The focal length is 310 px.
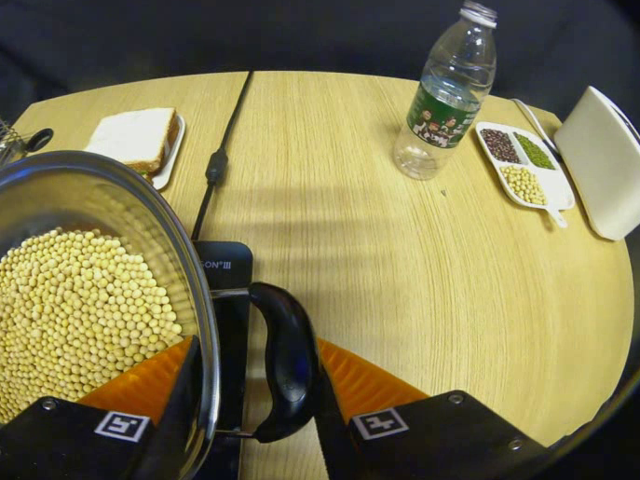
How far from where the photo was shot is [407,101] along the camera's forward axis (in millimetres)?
399

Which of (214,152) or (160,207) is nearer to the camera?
(160,207)

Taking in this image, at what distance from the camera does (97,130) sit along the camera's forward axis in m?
0.250

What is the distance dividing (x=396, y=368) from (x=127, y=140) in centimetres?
35.8

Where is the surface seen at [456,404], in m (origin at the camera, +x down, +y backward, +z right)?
(0.061, -0.077, 0.049)

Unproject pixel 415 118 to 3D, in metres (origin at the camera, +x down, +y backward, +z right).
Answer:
(-0.127, -0.260, 0.100)

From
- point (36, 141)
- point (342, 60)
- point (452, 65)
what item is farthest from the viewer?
point (342, 60)

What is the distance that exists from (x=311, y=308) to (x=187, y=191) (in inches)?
7.01

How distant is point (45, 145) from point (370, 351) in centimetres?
50.3

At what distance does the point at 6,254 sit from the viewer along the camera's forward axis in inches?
5.74

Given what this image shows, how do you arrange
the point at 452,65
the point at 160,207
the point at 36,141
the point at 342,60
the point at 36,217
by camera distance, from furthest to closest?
the point at 342,60, the point at 36,141, the point at 452,65, the point at 36,217, the point at 160,207

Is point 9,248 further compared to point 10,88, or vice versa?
point 10,88

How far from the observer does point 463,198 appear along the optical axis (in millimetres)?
318

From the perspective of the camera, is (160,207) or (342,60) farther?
(342,60)

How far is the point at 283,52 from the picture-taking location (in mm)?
425

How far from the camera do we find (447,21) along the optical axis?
35.6cm

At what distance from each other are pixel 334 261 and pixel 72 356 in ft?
0.743

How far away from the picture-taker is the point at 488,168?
346 mm

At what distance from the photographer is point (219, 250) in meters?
0.219

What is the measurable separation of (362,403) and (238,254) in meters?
0.160

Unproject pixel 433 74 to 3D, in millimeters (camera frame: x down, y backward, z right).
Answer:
(-152, -207, 108)

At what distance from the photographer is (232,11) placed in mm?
321

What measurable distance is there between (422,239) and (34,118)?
2.098 ft
